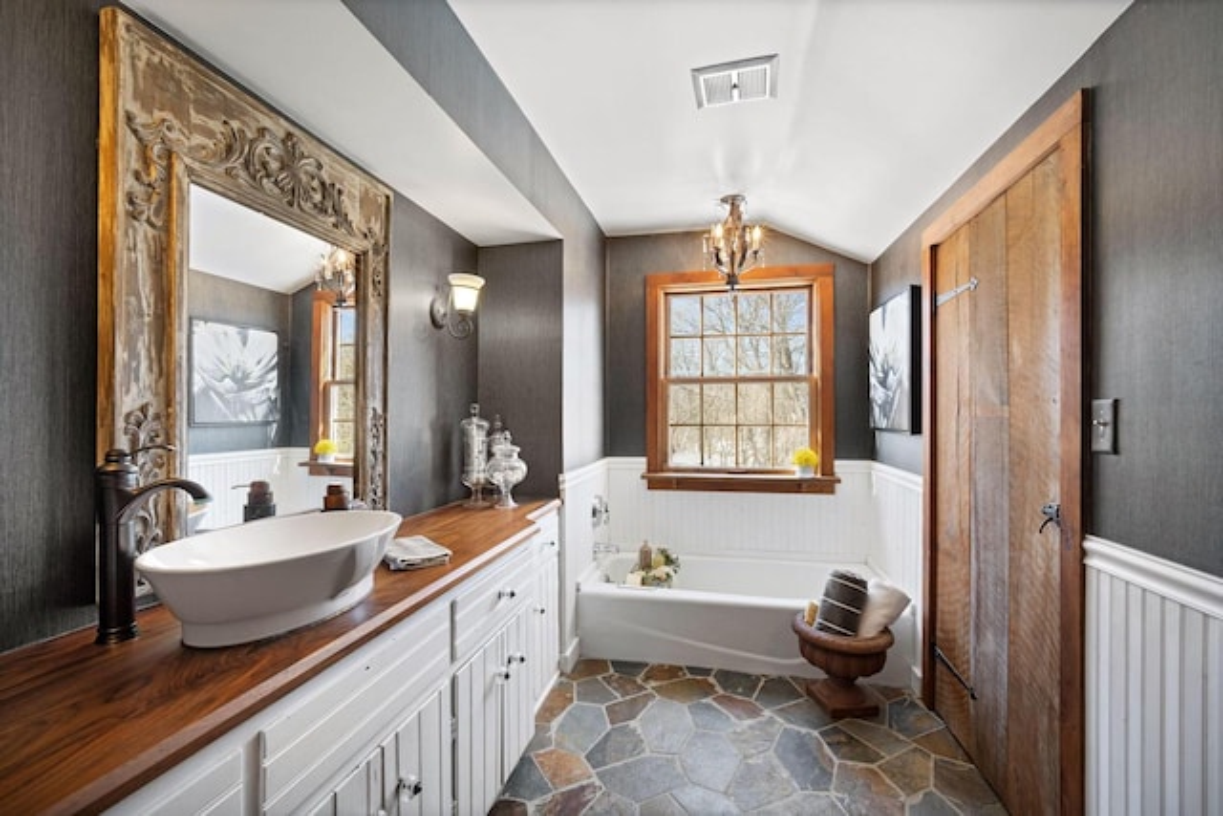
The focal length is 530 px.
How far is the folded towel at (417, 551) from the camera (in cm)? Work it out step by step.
Opposite edges: (382, 559), (452, 552)
Physical span ≈ 20.2 cm
Span in the image = √((452 - 382)² + (559 - 552)²) = 70 px
Depth = focal length × physical span / span in the image = 530 × 20.2 / 70 = 152.9 cm
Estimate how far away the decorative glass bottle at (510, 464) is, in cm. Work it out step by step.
Opposite edges: (491, 435), (516, 505)
Physical span ≈ 34.3 cm
Span in the image = √((516 - 491)² + (505 - 435)²) = 74 px
Depth = focal length × physical span / span in the image = 530 × 34.3 / 74 = 245.7 cm
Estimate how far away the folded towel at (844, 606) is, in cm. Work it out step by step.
Opposite edges: (852, 571), (833, 633)
Physical span ≈ 29.5 cm
Span in the image = √((852 - 833)² + (633 - 571)²) = 65 px
Depth = focal length × physical span / span in the image = 530 × 29.5 / 65 = 240.5 cm
